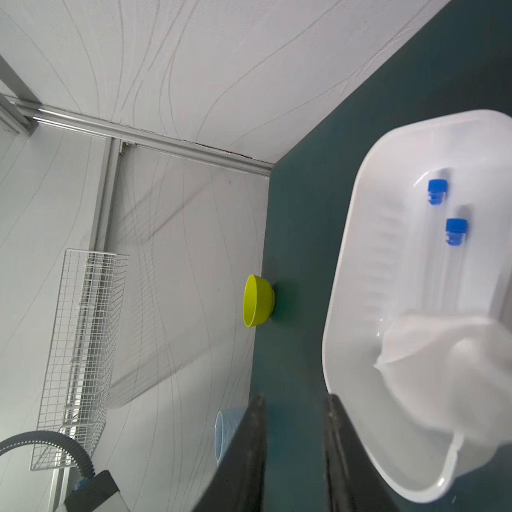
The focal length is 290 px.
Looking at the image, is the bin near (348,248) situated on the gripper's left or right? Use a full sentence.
Relative to my fingers, the bin near (348,248) is on my right.
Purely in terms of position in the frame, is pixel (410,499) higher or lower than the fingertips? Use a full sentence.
Pixel (410,499) is lower in the frame.
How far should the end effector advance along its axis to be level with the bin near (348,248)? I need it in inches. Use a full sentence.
In the gripper's forward direction, the gap from the tips to the bin near (348,248) measures 8.0 inches.
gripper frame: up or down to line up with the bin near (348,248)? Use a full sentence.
To aim directly at the bin near (348,248), the end effector must shift, in its own frame, down.
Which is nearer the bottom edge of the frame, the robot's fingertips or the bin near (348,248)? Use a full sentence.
The robot's fingertips are nearer the bottom of the frame than the bin near (348,248).
